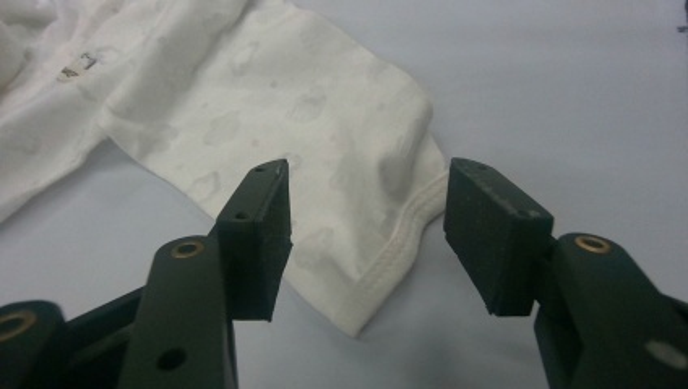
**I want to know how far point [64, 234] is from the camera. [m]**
0.174 m

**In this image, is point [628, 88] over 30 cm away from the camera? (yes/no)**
no

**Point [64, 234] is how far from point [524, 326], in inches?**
8.1 in

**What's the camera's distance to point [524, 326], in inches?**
4.3 in

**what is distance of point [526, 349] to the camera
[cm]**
10.7 cm

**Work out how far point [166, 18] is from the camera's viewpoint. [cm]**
18.1 cm

